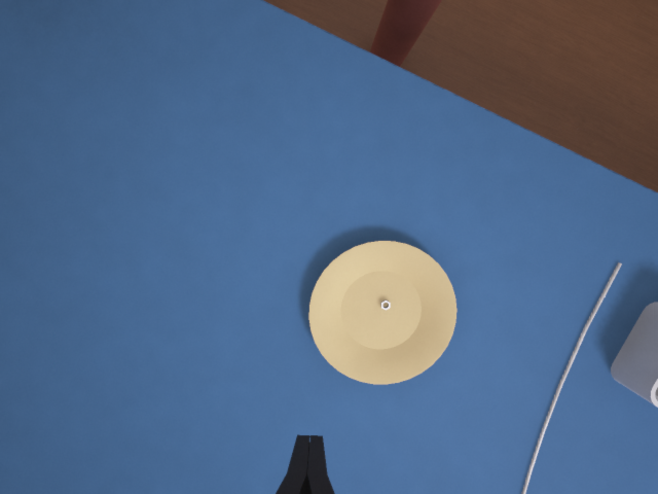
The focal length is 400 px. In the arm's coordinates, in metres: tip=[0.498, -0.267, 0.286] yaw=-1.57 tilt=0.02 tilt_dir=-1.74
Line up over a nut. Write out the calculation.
Nut: pixel (387, 307)
Going straight down, the gripper lands at: (316, 292)
Offset right in the image ≈ 0.078 m
Offset up in the image ≈ -0.018 m
Image right, in the arm's axes = (cos(yaw), sin(yaw)) = (cos(-1.57), sin(-1.57)) = (0.001, -1.000)
Image up, in the arm's axes = (-sin(yaw), cos(yaw)) = (1.000, 0.001)
Move = offset right × image right + offset up × image up = 0.078 × (0.001, -1.000) + (-0.018) × (1.000, 0.001) = (-0.018, -0.078) m
Goal = tip + move = (0.498, -0.267) + (-0.018, -0.078) = (0.480, -0.345) m
Distance to move = √((-0.018)² + (-0.078)²) = 0.080 m
Lined up before the move (within 0.02 m)? 0.080 ≥ 0.02, so no
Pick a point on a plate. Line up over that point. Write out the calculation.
Plate: pixel (374, 329)
Going straight down, the gripper lands at: (316, 292)
Offset right in the image ≈ 0.066 m
Offset up in the image ≈ -0.045 m
Image right, in the arm's axes = (cos(yaw), sin(yaw)) = (cos(-1.57), sin(-1.57)) = (0.001, -1.000)
Image up, in the arm's axes = (-sin(yaw), cos(yaw)) = (1.000, 0.001)
Move = offset right × image right + offset up × image up = 0.066 × (0.001, -1.000) + (-0.045) × (1.000, 0.001) = (-0.045, -0.066) m
Goal = tip + move = (0.498, -0.267) + (-0.045, -0.066) = (0.453, -0.333) m
Distance to move = √((-0.045)² + (-0.066)²) = 0.080 m
Lined up before the move (within 0.02 m)? 0.080 ≥ 0.02, so no
